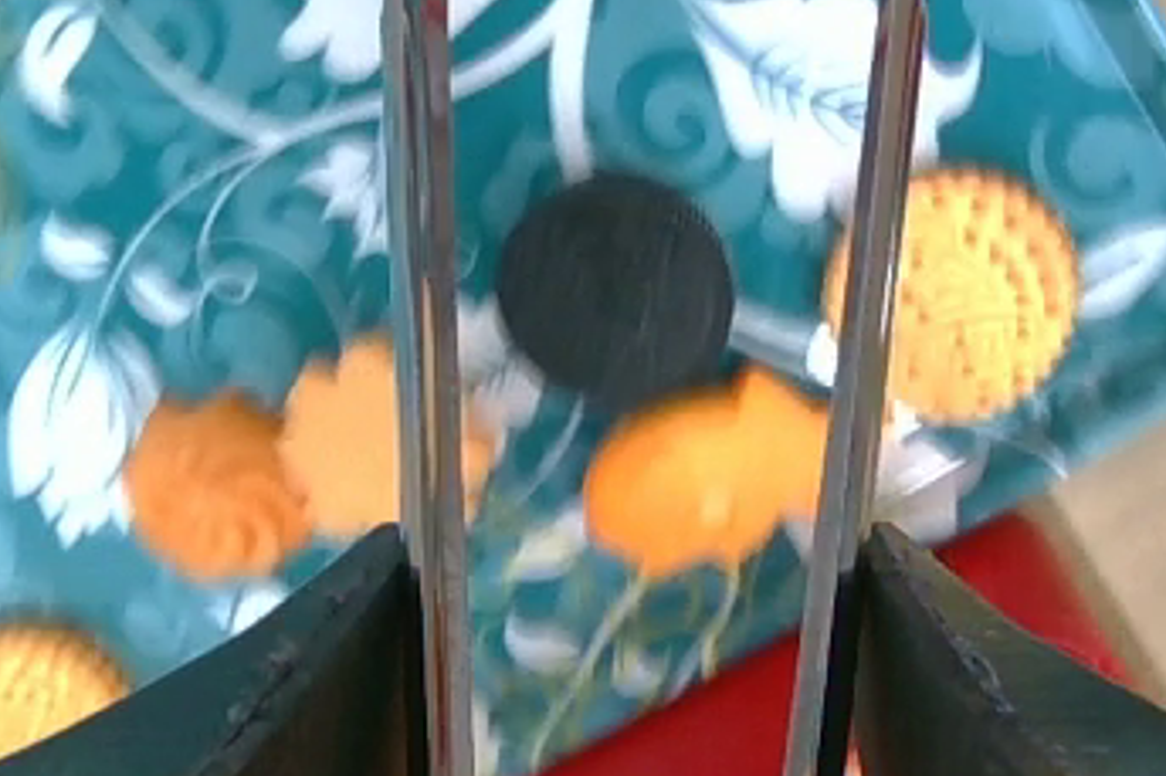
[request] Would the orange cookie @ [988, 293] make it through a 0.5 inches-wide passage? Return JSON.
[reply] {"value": false}
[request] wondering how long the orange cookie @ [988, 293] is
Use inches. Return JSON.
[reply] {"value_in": 2}
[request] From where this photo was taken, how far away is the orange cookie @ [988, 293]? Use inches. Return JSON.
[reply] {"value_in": 10}
